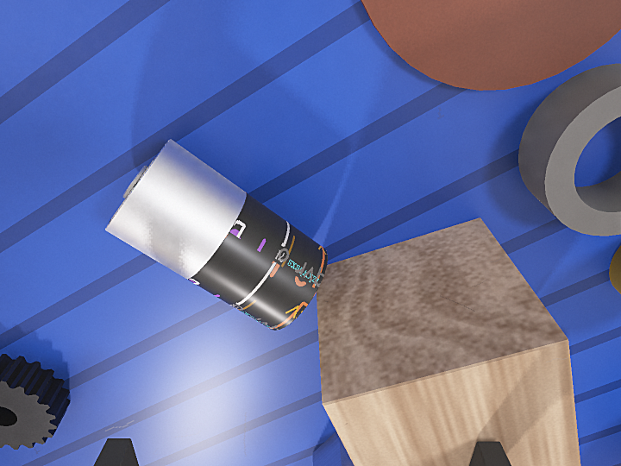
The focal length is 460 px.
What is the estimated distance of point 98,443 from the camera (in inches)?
8.72

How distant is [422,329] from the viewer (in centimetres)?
12.8

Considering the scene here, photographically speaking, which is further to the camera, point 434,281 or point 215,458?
point 215,458

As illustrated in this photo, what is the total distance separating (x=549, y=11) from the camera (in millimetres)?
126

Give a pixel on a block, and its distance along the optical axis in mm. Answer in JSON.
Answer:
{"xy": [443, 355], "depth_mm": 117}

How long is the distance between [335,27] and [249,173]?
5.2cm

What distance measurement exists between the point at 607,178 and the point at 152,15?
155 millimetres

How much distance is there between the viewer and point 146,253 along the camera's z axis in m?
0.133

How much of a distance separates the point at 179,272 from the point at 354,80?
7.8 centimetres

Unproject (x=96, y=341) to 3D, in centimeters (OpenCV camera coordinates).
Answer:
(-8.9, 4.5, 18.8)

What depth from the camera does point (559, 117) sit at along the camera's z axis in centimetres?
13.1

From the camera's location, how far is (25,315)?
181 mm

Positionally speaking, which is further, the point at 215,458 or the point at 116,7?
the point at 215,458

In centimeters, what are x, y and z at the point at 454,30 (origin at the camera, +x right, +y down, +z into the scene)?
(4.0, -5.7, 12.8)

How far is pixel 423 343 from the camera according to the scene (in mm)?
123

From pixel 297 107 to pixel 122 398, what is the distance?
0.153m

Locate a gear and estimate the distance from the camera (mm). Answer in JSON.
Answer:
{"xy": [29, 402], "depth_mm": 186}

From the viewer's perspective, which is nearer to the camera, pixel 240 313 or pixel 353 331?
pixel 353 331

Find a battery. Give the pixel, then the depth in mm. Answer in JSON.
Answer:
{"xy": [219, 238], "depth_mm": 129}

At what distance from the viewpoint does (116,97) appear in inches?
5.47
